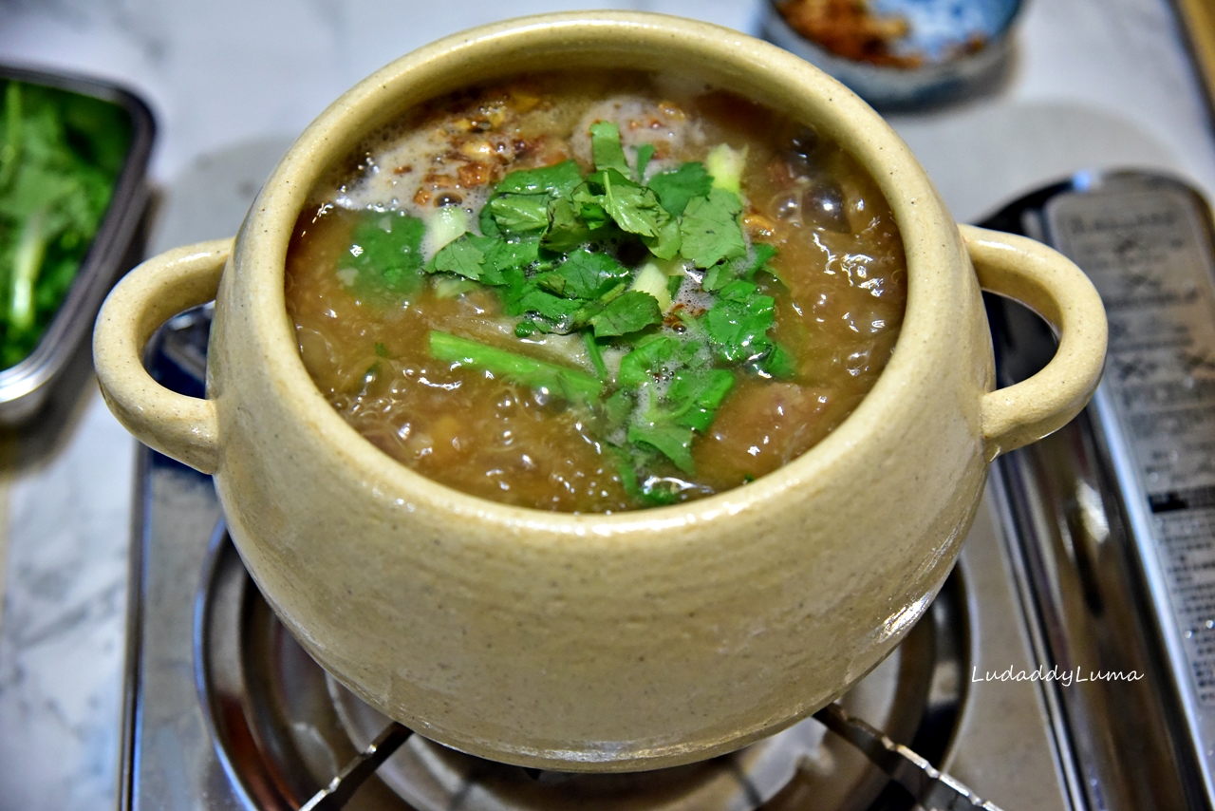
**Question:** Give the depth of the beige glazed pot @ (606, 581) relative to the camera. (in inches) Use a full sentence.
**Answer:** The beige glazed pot @ (606, 581) sits 13.6 inches from the camera.

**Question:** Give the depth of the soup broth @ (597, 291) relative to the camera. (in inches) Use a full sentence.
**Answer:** The soup broth @ (597, 291) sits 16.1 inches from the camera.

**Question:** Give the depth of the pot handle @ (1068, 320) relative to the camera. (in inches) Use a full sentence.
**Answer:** The pot handle @ (1068, 320) sits 15.8 inches from the camera.

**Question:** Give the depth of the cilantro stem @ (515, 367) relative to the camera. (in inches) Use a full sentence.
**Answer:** The cilantro stem @ (515, 367) sits 15.6 inches from the camera.

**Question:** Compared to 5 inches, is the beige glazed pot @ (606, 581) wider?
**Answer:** yes

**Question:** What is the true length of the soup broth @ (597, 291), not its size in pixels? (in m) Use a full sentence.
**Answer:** Measured end to end, the soup broth @ (597, 291) is approximately 0.152 meters.

